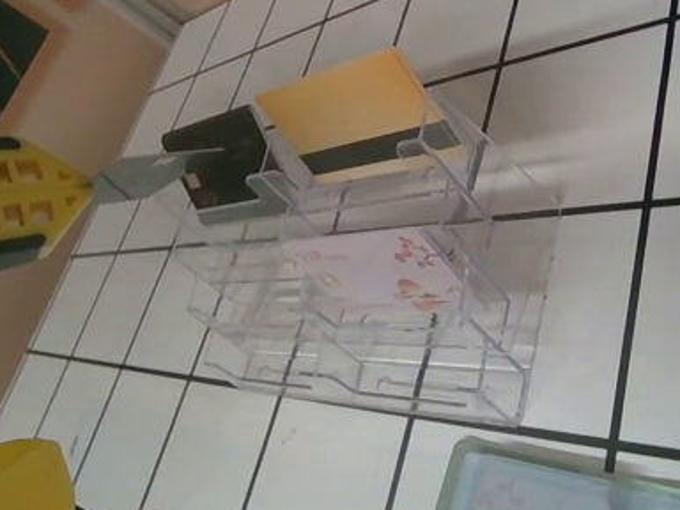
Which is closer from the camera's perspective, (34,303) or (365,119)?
(365,119)

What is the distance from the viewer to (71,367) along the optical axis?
613 millimetres

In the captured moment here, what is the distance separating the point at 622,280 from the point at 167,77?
0.62 meters

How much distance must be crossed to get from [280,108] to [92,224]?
48.0 cm

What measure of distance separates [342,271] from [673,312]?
0.458ft

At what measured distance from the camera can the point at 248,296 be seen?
467 millimetres

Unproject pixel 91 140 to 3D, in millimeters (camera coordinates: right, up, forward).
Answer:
(-276, 128, 795)

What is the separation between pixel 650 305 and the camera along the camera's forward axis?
264mm

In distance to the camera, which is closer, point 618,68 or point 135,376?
point 618,68

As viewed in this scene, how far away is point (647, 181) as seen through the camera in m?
0.29

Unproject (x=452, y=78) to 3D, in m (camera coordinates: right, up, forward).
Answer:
(0.068, 0.106, 0.413)

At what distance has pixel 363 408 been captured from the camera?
35.1 centimetres

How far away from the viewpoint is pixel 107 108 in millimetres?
811

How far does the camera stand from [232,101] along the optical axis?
0.62 m

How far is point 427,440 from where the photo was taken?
31.5 cm

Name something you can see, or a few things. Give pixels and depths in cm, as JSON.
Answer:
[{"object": "card holder", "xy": [378, 344], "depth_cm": 36.2}]

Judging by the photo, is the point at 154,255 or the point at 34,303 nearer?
the point at 154,255

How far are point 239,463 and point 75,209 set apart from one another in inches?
6.68
